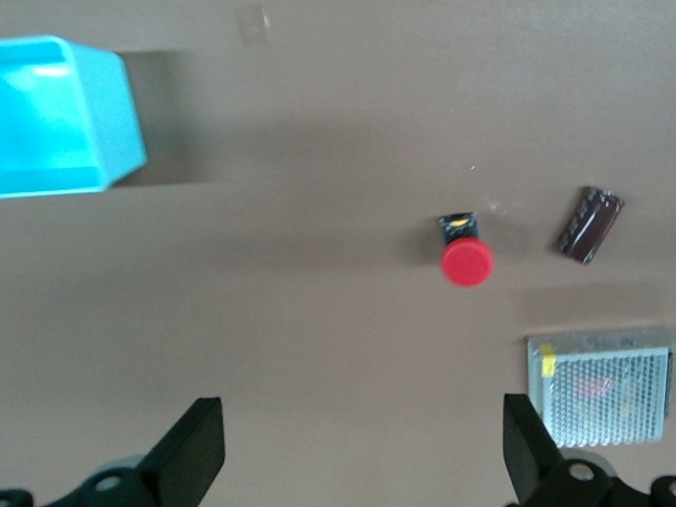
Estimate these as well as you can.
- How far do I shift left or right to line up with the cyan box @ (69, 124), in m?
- That's 0.272 meters left.
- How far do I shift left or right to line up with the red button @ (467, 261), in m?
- That's 0.062 meters right.
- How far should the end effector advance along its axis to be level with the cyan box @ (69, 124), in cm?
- About 25.3 centimeters along the axis.
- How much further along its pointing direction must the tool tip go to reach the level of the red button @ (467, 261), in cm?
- Still 18.7 centimeters.
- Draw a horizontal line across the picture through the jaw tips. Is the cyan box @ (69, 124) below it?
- No.
